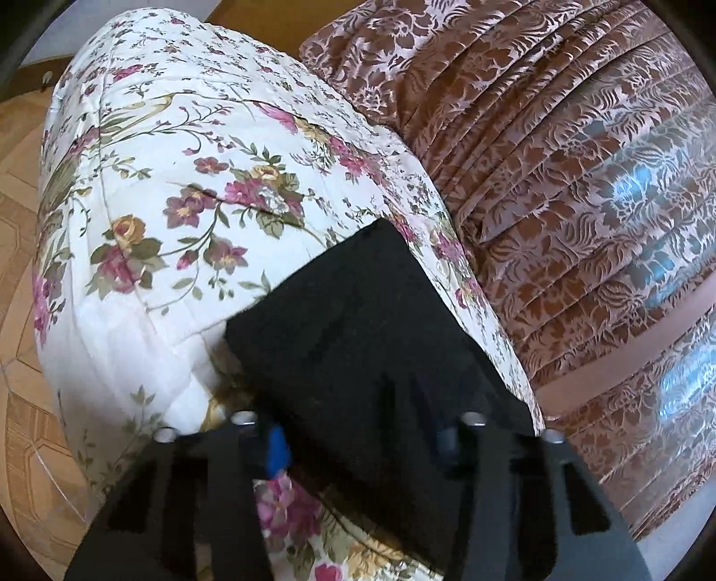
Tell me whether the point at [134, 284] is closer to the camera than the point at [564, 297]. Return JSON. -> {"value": true}
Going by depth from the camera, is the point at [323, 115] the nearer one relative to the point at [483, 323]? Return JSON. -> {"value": true}
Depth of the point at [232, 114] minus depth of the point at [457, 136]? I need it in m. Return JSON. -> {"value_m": -0.339}
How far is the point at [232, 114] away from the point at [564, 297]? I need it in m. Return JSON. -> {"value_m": 0.686}
